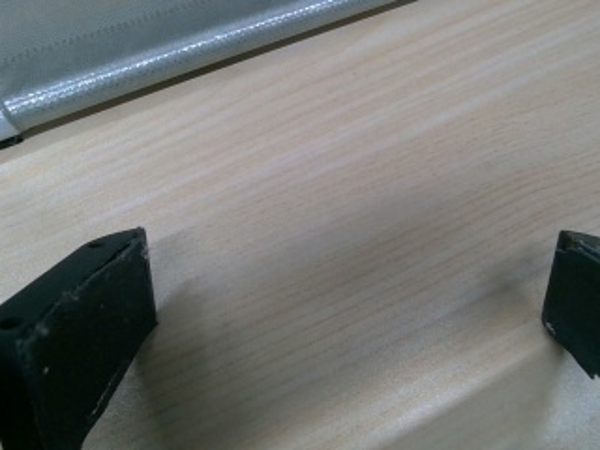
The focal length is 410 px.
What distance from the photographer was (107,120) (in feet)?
0.424

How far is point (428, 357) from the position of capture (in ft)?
0.314

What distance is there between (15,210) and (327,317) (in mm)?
92

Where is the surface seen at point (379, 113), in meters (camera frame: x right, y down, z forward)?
(0.025, -0.035, 0.128)

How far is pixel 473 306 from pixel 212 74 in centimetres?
10.8

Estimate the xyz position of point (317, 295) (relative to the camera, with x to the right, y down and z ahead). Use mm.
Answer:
(5, 18, 103)

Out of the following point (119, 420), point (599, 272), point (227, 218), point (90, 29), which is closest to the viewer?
point (599, 272)

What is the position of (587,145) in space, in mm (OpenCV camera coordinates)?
(87, -24, 120)

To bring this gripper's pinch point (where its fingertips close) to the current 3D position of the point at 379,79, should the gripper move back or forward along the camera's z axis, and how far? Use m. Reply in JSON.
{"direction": "forward", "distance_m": 0.020}

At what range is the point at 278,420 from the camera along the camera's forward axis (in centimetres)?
9.1

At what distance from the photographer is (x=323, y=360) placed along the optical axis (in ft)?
0.316

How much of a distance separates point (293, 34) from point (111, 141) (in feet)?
0.225

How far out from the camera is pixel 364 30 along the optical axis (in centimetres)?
14.3

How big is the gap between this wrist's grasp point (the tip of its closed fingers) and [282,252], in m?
0.019

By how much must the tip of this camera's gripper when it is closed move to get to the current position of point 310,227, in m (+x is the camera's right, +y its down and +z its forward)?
(-0.010, -0.007, -0.002)

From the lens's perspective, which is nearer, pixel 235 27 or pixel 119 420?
pixel 119 420

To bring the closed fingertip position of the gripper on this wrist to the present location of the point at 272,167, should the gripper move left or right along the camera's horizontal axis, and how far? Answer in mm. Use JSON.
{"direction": "left", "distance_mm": 21}

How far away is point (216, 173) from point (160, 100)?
3.5cm

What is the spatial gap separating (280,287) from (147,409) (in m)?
0.041

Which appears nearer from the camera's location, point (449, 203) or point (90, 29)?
point (449, 203)

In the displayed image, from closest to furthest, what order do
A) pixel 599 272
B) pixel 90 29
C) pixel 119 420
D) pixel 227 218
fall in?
pixel 599 272 → pixel 119 420 → pixel 227 218 → pixel 90 29

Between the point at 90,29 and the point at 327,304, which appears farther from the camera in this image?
the point at 90,29

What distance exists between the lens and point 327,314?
0.332 feet

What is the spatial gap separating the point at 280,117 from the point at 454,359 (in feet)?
0.279

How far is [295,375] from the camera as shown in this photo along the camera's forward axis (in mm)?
95

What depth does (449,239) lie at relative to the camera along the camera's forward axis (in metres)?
0.109

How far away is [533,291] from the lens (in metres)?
0.102
